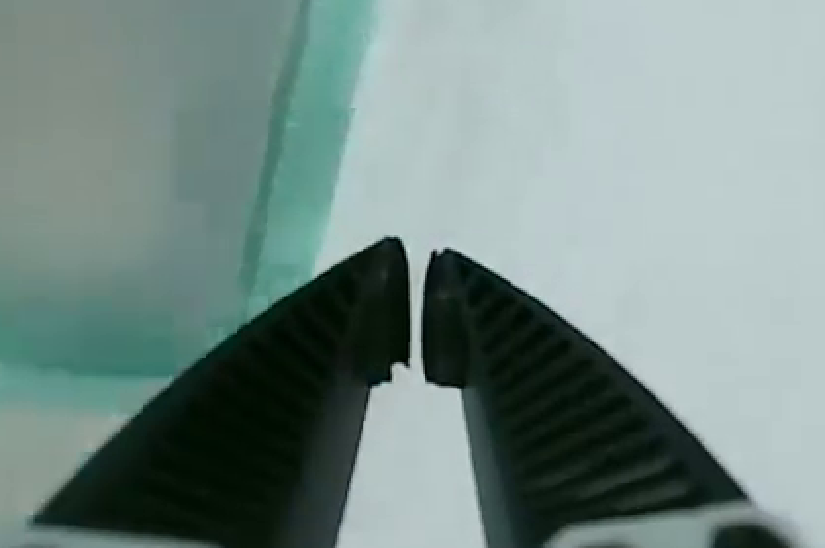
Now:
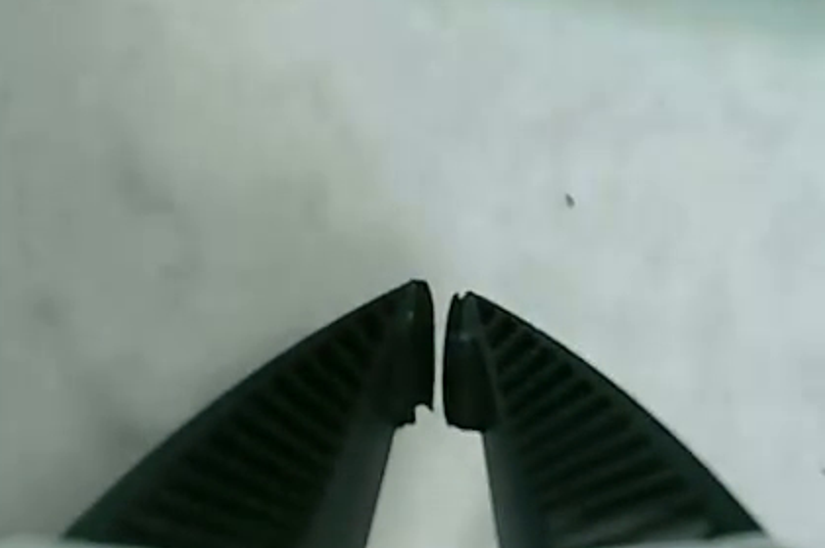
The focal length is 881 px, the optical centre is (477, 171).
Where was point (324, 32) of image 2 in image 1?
out of view
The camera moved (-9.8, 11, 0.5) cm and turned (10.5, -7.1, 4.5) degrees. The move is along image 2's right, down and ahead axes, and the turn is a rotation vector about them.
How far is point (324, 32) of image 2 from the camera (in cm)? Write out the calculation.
In image 1: out of view, so can't triangulate
Estimated depth ≈ 15.1 cm
